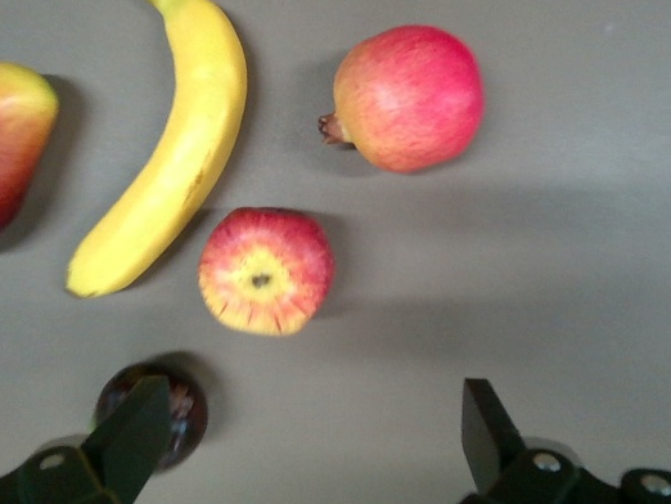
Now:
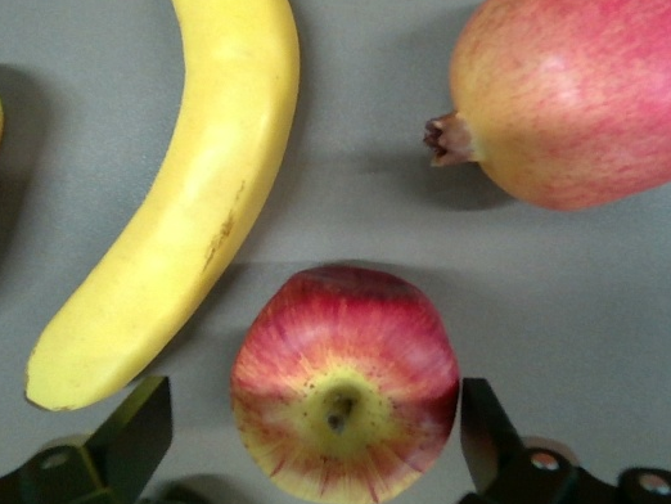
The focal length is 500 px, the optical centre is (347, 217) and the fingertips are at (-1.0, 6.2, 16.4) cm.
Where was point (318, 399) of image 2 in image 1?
[248, 270]
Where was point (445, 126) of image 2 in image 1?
[326, 120]
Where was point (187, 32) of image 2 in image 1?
[177, 61]
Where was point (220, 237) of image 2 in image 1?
[194, 183]
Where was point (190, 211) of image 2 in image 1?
[176, 168]
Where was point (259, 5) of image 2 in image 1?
[221, 47]
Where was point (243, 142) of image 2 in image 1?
[209, 127]
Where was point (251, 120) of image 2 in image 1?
[215, 114]
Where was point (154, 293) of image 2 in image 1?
[153, 218]
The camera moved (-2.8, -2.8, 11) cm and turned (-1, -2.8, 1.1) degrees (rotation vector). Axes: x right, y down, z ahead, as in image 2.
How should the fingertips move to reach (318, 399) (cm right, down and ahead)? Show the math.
In image 1: (248, 270)
Lens distortion: small
With the camera's turn undone = (248, 270) rotated by (1, 2.8, -1.1) degrees = (274, 262)
Shift in y = 262 - 399 = -137 px
Pixels from centre = 262 - 217 = 45 px
Depth = (focal length * move down - pixels from centre * move ahead) / shift = (500 * (-2.8) - 45 * 11) / (-137) = (-1400 - 495) / (-137) = -1895 / (-137) = 13.8 cm
Right of the camera = (x - centre x) * depth / focal length = (318 - 347) * 13.8 / 500 = -0.8 cm
Down from the camera = (y - centre y) * depth / focal length = (399 - 217) * 13.8 / 500 = 5.0 cm
Offset = (right, down, depth) - fingertips = (-0.8, 5.0, 13.8) - (-1.0, 6.2, 16.4) = (0.2, -1.2, -2.6) cm
Would the fingertips close on that exact spot? maybe
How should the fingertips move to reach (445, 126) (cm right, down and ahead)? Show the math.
In image 1: (326, 120)
Lens distortion: small
With the camera's turn undone = (326, 120) rotated by (1, 2.8, -1.1) degrees = (348, 111)
Shift in x = 348 - 445 = -97 px
Pixels from centre = 348 - 347 = 1 px
Depth = (focal length * move right - pixels from centre * move ahead) / shift = (500 * (-2.8) - 1 * 11) / (-97) = (-1400 - 11) / (-97) = -1411 / (-97) = 14.5 cm
Right of the camera = (x - centre x) * depth / focal length = (445 - 347) * 14.5 / 500 = 2.8 cm
Down from the camera = (y - centre y) * depth / focal length = (126 - 217) * 14.5 / 500 = -2.6 cm
Offset = (right, down, depth) - fingertips = (2.8, -2.6, 14.5) - (-1.0, 6.2, 16.4) = (3.8, -8.8, -1.9) cm
Would the fingertips close on that exact spot? no
